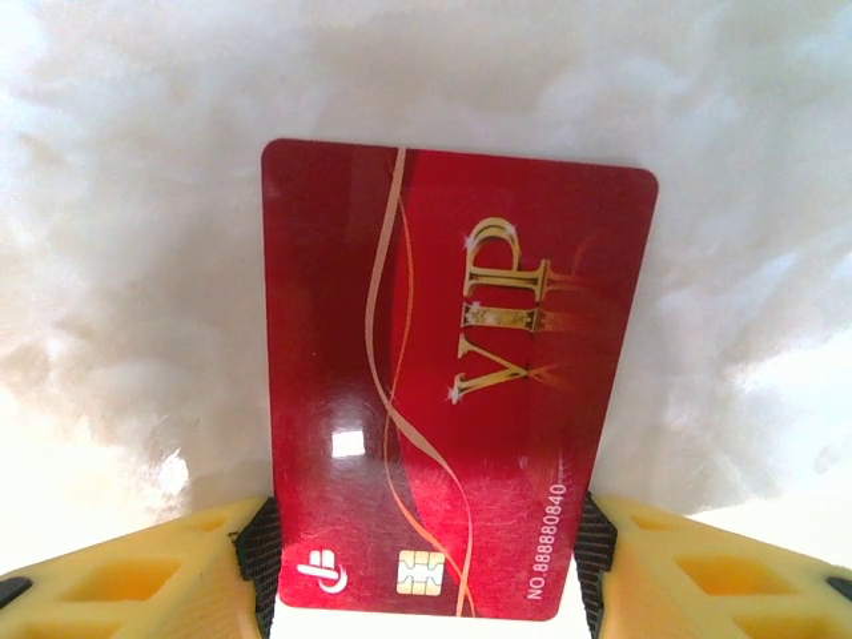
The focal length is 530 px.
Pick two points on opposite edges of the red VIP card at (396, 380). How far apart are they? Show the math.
Physical size ~ 5.4 cm
Opposite edges: (271, 371), (608, 396)
Size in the image = sqrt((608 - 271)**2 + (396 - 371)**2) = 338 px
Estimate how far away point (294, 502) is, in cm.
9.0
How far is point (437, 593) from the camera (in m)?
0.10
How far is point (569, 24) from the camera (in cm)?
6.5
